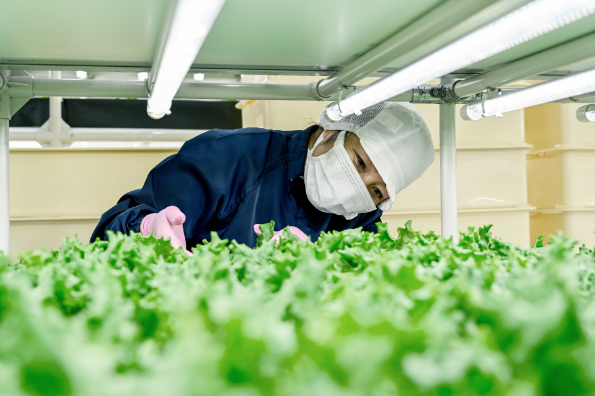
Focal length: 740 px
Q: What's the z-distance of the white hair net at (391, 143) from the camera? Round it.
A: 4 feet.
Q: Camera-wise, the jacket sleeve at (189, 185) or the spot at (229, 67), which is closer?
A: The spot at (229, 67).
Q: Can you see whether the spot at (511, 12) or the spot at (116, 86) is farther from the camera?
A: The spot at (116, 86).
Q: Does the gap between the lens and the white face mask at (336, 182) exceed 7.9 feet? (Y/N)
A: N.
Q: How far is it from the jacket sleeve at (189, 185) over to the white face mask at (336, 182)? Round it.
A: 1 foot.
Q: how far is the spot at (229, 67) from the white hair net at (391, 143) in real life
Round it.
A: 1 foot.
